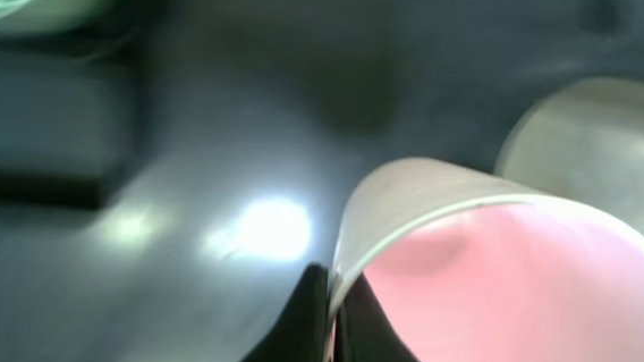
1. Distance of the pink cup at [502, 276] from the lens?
Around 13.3 cm.
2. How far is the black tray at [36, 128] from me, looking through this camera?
Around 21.7 cm.
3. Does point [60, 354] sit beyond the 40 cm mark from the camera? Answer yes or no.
No.
